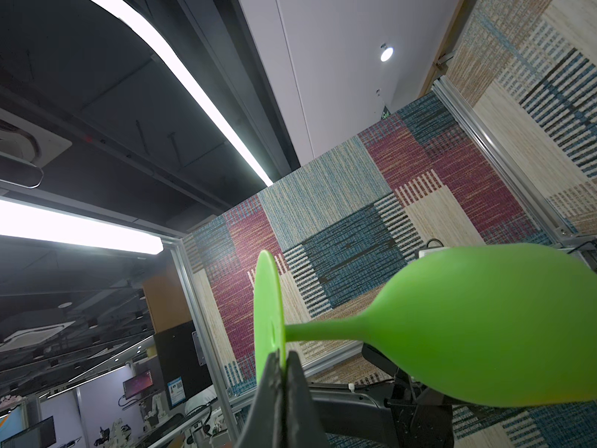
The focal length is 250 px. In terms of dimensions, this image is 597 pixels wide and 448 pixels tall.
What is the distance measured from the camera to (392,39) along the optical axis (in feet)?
7.42

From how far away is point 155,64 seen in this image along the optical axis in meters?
2.17

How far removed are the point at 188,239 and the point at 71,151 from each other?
7.395 feet

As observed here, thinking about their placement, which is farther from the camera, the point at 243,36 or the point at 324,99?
the point at 324,99

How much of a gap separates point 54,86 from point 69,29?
1.581 feet

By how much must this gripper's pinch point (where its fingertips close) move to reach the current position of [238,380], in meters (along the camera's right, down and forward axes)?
(-0.185, 0.411, 0.692)

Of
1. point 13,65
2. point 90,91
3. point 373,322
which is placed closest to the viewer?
point 373,322

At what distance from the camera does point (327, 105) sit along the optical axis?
2.58 metres

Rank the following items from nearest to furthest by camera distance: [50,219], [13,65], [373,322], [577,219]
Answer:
[373,322] < [50,219] < [577,219] < [13,65]

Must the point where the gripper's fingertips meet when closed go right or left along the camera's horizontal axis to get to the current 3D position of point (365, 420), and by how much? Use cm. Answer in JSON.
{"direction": "right", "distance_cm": 10.2}

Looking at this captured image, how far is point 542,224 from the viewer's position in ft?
2.41

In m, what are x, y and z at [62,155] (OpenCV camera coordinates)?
(-2.201, -0.591, 2.178)

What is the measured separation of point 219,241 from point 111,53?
83.97 inches

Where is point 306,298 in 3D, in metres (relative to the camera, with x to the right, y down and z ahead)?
(0.021, 0.218, 0.800)

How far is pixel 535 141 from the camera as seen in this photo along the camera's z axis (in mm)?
663

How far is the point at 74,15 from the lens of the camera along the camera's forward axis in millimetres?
1651

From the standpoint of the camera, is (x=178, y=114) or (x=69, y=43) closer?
(x=69, y=43)

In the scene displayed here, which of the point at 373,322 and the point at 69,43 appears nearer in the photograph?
the point at 373,322

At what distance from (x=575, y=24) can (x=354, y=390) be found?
0.70 m

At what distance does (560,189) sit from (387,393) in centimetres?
67.1

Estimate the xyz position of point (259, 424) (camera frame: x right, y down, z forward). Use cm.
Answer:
(-1.0, 4.6, 6.2)

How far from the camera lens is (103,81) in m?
2.07

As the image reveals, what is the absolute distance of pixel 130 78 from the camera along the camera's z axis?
216.2 centimetres

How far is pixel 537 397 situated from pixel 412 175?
792 mm

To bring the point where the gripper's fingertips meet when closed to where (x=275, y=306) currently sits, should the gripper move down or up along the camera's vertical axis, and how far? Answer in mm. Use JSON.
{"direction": "up", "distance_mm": 21}

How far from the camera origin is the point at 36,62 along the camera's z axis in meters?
1.73

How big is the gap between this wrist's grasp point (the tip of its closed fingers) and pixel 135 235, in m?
0.72
